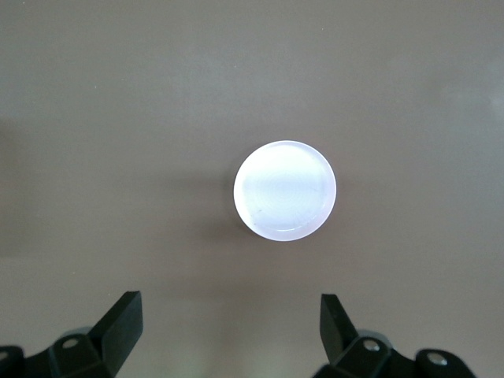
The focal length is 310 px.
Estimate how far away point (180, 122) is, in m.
0.536
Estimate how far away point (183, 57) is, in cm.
51.6
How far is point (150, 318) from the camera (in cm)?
60.5
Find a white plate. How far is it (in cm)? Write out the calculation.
Position in the image: (286, 181)
Edges: (234, 190), (335, 190)
Size in the image = 335 - 234 = 101 px
Real size ≈ 18.5 cm
Depth = focal length · real size / size in the image = 310 · 18.5 / 101 = 56.8 cm
